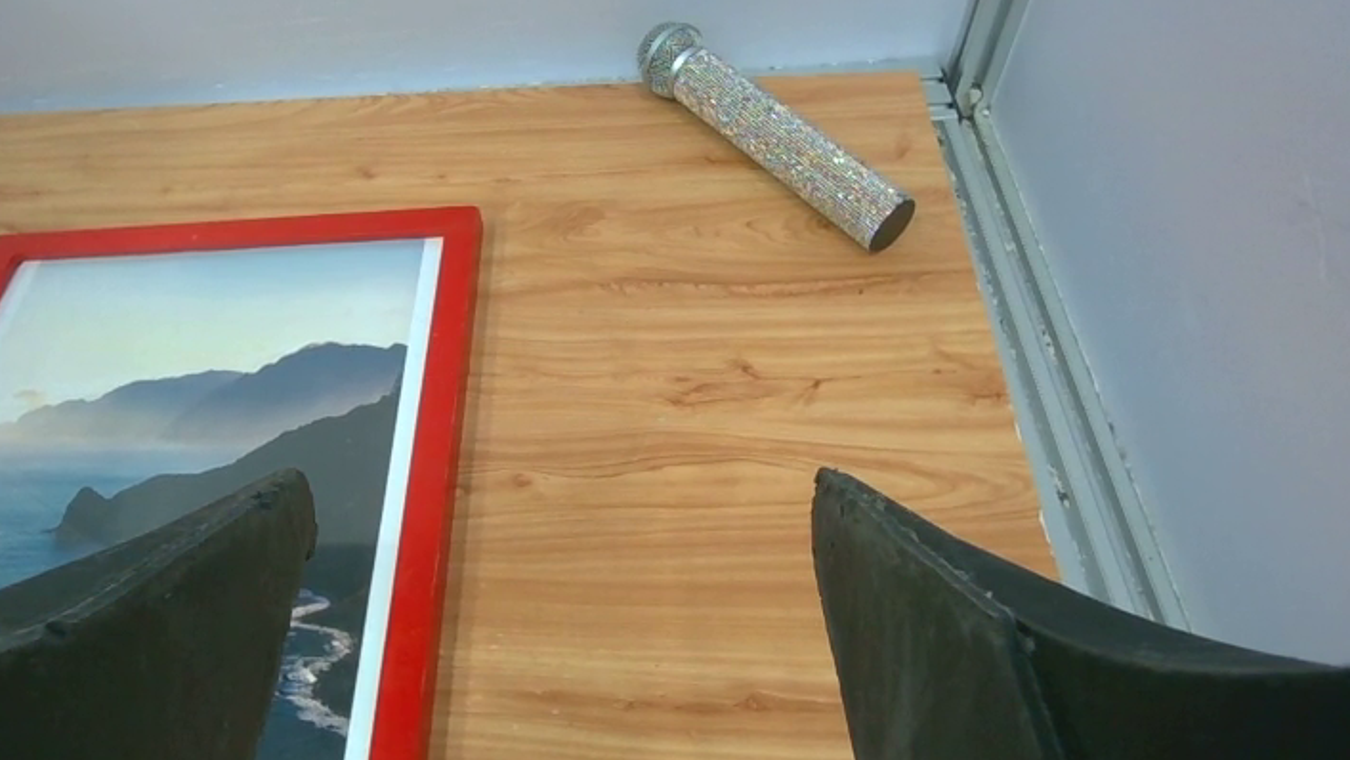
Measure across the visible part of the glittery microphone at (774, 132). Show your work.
True size ≈ 3.7 cm
Opposite edges: (753, 160), (791, 112)
Size in pixels = sqrt((791 - 753)^2 + (160 - 112)^2) = 61 px
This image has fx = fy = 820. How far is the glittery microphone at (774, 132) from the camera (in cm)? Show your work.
Depth = focal length * true size / size in pixels = 820 * 3.7 / 61 = 49.7 cm
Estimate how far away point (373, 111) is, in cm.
62.3
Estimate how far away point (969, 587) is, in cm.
8.9
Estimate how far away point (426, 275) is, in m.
0.510
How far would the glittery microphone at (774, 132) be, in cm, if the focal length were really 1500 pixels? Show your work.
Depth = focal length * true size / size in pixels = 1500 * 3.7 / 61 = 91.0 cm
